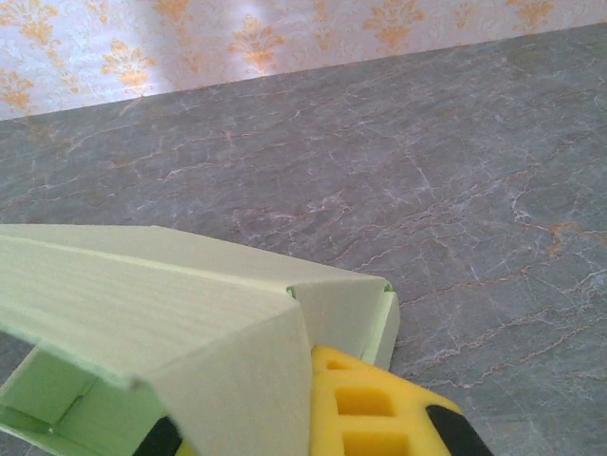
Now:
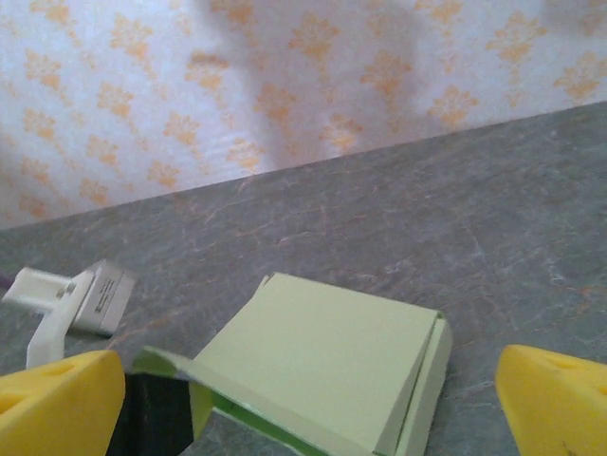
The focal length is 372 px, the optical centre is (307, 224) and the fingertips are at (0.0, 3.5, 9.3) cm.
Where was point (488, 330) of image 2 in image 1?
[443, 281]
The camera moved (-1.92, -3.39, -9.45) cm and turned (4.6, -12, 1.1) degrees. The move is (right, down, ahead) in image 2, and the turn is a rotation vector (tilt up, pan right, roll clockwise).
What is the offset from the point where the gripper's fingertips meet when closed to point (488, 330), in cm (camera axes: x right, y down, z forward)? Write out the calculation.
Match in image 1: (443, 281)
Lens distortion: small
With the camera's turn undone = (443, 281) rotated by (-4.6, 12, -1.1) degrees = (545, 316)
Parallax in x = 545 - 488 = 57 px
Pixels from centre = 545 - 307 = 238 px
Depth = (focal length × move right - pixels from centre × move ahead) / parallax = (372 × (-1.92) - 238 × (-9.45)) / 57 = (-714.24 - (-2249.1)) / 57 = 1534.86 / 57 = 26.9 cm
Right of the camera ≈ 13.3 cm
Down from the camera ≈ 7.7 cm
Offset = (right, down, depth) - fingertips = (13.3, 7.7, 26.9) - (0.0, 3.5, 9.3) = (13.3, 4.2, 17.6) cm
Between the fingers? no
